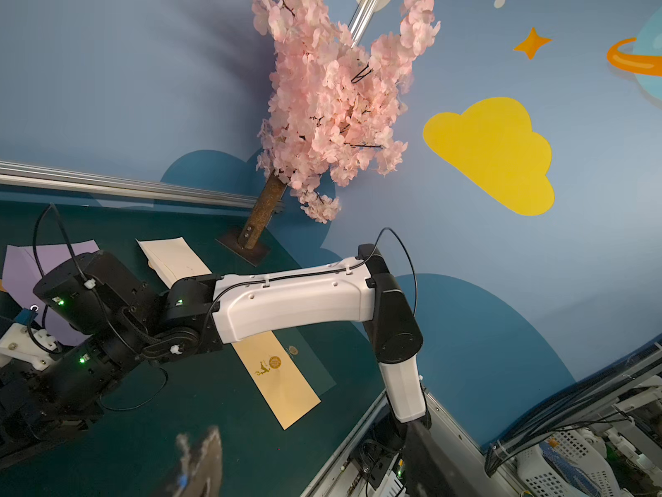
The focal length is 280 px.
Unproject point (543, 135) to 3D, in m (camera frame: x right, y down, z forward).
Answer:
(0.471, -0.233, 0.674)

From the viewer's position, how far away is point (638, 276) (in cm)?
61.5

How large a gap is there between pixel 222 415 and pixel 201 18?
0.70m

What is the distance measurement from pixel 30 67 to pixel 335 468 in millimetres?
800

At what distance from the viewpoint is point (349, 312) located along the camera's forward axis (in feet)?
0.97

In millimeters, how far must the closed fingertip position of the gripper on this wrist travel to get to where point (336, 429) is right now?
522

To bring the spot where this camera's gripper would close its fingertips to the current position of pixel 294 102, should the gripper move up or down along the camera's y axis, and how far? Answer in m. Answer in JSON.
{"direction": "up", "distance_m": 0.327}

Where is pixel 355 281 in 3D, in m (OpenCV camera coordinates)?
(0.025, 0.035, 0.302)

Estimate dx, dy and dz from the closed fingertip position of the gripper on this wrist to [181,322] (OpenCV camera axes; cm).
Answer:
(-14.2, 1.1, 17.0)

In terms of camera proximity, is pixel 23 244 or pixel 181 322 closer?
pixel 181 322

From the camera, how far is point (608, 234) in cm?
63.2

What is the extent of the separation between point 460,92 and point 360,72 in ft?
0.90

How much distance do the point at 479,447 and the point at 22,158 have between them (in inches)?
47.59

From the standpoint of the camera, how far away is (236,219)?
90.2cm

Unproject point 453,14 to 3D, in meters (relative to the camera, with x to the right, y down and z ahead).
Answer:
(0.294, -0.529, 0.745)

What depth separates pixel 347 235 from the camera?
908 millimetres

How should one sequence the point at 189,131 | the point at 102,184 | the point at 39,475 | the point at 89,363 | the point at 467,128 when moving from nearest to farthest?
the point at 89,363 < the point at 39,475 < the point at 102,184 < the point at 189,131 < the point at 467,128

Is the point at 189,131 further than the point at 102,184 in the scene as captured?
Yes

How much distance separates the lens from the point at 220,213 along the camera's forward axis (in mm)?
868

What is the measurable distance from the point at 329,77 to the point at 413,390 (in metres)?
0.48

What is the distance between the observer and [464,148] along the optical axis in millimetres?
749

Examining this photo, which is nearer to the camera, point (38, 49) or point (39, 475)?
point (39, 475)

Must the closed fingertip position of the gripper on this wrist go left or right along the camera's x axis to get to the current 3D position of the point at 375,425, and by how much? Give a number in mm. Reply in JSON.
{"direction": "right", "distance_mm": 100}

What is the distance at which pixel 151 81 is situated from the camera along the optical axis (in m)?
0.56

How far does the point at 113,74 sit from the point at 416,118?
0.69m

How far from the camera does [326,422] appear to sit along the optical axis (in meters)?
0.53

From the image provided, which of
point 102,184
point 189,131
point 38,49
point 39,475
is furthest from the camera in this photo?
point 189,131
